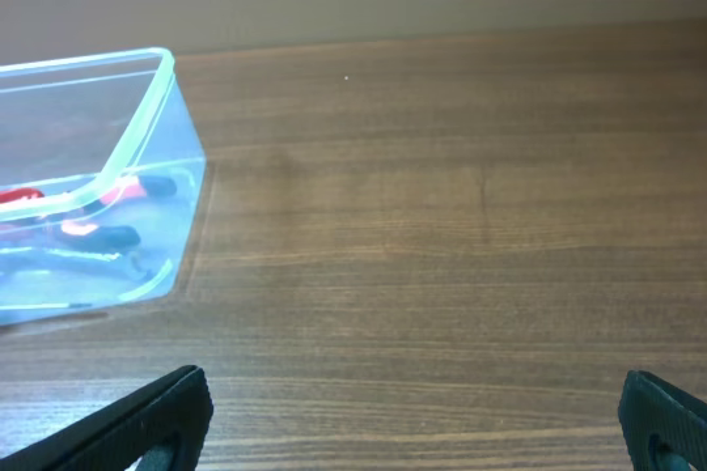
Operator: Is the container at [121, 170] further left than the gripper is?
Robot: yes
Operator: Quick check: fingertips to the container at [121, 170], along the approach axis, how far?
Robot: Still 150 millimeters.
